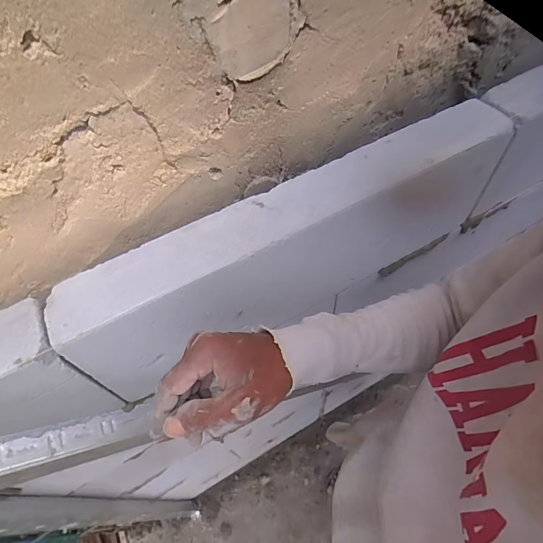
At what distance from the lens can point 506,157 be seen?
53.0 cm

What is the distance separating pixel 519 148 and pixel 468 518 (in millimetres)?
489

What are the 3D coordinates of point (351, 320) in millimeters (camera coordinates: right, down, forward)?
(84, 51, 387)

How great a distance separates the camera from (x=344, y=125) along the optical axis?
499 mm

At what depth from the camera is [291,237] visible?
0.402m

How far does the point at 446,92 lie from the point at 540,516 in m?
0.550

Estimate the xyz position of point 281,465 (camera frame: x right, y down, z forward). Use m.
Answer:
(0.039, 0.728, 1.384)

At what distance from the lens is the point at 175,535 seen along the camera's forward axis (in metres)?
1.296

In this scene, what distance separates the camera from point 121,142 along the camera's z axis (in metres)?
0.360

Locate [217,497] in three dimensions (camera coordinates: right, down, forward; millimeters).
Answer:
(-195, 819, 1340)

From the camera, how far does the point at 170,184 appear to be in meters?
0.420

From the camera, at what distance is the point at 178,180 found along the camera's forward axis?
42.2 centimetres

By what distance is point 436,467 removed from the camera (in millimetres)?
352

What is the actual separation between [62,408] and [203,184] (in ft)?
0.981

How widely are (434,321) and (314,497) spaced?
1186 mm

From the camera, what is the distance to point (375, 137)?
55.8 cm

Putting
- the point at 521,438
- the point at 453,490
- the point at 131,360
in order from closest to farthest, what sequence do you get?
the point at 521,438
the point at 453,490
the point at 131,360

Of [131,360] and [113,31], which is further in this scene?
[131,360]

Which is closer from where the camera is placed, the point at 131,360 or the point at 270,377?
the point at 270,377

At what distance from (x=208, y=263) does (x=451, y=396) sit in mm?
269

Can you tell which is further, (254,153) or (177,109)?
(254,153)

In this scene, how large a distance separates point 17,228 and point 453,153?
0.496m

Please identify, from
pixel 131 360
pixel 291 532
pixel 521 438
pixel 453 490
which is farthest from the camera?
pixel 291 532
